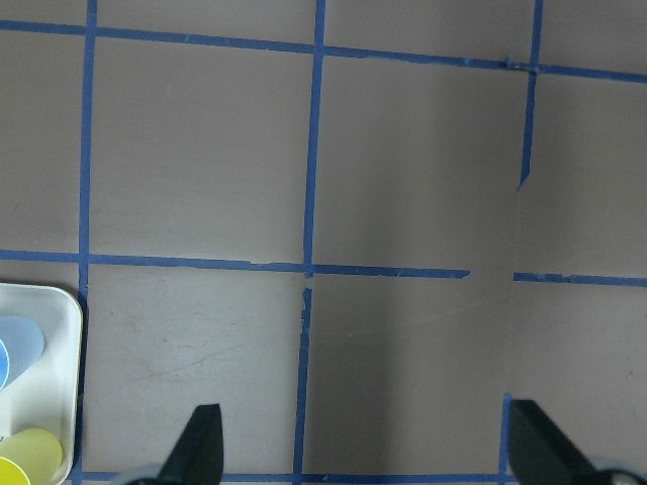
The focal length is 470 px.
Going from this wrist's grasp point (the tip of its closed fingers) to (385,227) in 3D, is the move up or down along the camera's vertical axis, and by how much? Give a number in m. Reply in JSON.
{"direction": "up", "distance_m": 0.076}

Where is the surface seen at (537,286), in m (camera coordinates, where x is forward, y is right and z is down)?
(0.546, 0.245, 0.049)

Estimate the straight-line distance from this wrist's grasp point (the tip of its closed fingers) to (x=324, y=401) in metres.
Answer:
0.390

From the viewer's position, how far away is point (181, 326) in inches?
20.24

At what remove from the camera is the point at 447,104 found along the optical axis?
52.7 cm

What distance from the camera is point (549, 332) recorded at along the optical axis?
55.0cm

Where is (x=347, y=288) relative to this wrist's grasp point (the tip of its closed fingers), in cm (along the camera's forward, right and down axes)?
(36.7, 1.1, -0.8)

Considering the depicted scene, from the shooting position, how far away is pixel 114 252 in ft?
1.655

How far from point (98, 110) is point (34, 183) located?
0.102m

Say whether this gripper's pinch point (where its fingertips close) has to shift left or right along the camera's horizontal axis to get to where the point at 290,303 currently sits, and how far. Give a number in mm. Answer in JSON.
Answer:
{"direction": "left", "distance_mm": 52}

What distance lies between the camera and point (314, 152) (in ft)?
1.698

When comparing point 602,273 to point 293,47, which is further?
point 602,273

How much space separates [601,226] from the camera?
549 millimetres

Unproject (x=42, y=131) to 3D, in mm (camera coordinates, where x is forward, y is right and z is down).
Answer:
(493, -299, -119)

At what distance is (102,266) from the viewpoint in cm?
50.4

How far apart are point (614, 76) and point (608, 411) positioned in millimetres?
397

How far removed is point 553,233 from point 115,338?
50.7 centimetres

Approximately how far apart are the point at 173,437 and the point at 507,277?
41.9cm

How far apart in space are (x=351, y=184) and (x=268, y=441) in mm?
303

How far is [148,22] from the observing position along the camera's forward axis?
1.628 feet

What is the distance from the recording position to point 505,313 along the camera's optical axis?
21.42 inches

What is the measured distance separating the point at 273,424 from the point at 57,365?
0.242 m

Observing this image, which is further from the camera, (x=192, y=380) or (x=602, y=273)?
(x=602, y=273)

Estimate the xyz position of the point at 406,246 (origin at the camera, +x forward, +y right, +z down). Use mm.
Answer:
(531, 91, 2)

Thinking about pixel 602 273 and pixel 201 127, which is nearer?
pixel 201 127
